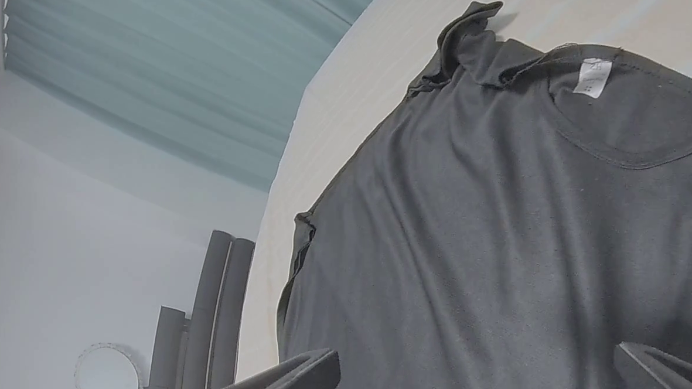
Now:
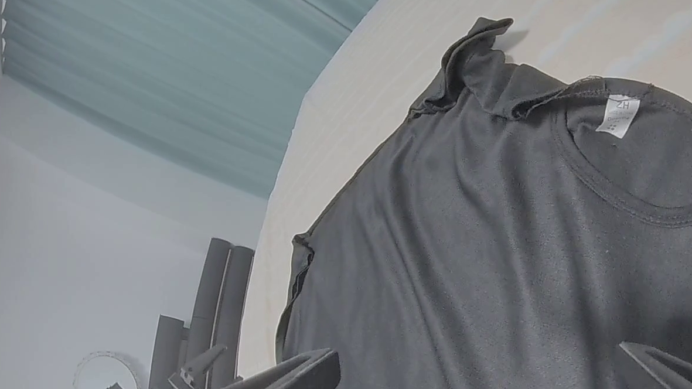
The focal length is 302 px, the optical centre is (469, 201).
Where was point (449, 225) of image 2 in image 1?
[443, 186]
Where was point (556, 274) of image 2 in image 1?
[538, 217]
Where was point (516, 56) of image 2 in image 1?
[506, 35]
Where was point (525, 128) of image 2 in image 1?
[513, 96]
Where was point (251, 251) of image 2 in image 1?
[251, 243]
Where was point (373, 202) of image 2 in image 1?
[373, 174]
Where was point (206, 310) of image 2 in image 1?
[207, 302]
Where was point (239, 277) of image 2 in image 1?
[240, 270]
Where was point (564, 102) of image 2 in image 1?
[546, 70]
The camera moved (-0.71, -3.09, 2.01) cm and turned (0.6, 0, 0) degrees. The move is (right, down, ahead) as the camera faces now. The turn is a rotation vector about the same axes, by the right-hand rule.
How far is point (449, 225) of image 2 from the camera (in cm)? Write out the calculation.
Same point in image 1: (443, 186)
Lens distortion: small
Without the rotation = (443, 186) rotated by (-0.6, 0, 0) degrees = (443, 189)
Parallax in y = 189 - 225 = -36 px
Pixels from centre = 189 - 201 = -12 px
Depth = (focal length * move down - pixels from centre * move ahead) / parallax = (302 * (-3.09) - (-12) * 2.01) / (-36) = (-933.18 - (-24.12)) / (-36) = -909.06 / (-36) = 25.3 cm
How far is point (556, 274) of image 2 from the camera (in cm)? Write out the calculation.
Same point in image 1: (538, 217)
Lens distortion: small
Without the rotation = (538, 217) rotated by (-0.6, 0, 0) degrees = (538, 220)
Parallax in y = 220 - 274 = -54 px
Pixels from centre = 220 - 201 = 19 px
Depth = (focal length * move down - pixels from centre * move ahead) / parallax = (302 * (-3.09) - 19 * 2.01) / (-54) = (-933.18 - 38.19) / (-54) = -971.37 / (-54) = 18.0 cm
